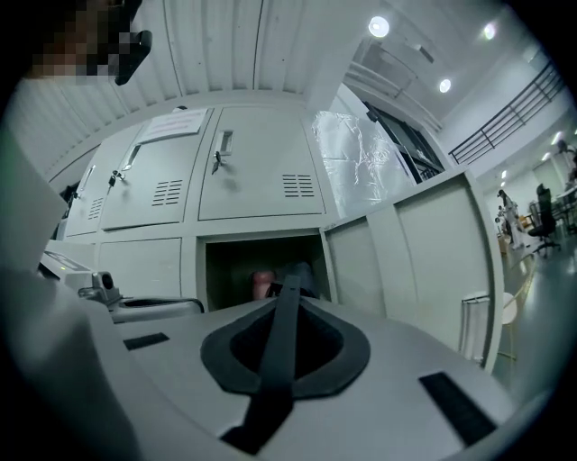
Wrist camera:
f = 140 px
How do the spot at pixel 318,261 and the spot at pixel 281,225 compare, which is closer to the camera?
spot at pixel 281,225
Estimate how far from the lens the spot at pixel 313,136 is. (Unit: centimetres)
36.0
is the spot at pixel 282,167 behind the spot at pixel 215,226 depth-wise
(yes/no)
yes
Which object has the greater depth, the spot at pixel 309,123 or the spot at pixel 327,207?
spot at pixel 309,123
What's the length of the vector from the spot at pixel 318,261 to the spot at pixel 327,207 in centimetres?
20.0
